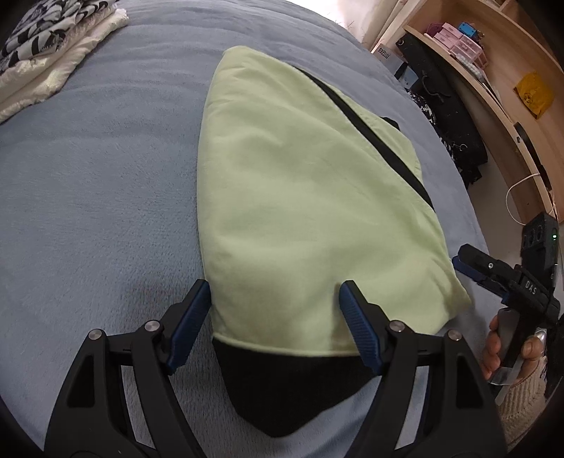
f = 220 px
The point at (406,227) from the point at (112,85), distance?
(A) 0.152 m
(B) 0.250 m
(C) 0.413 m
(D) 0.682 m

C

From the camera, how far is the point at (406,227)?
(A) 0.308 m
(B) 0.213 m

B

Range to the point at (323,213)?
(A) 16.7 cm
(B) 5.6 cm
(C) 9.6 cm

A

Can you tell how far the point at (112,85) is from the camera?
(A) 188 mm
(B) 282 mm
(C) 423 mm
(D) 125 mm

A

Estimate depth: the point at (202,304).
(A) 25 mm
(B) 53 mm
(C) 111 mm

C

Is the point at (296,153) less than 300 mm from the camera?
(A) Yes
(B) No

A

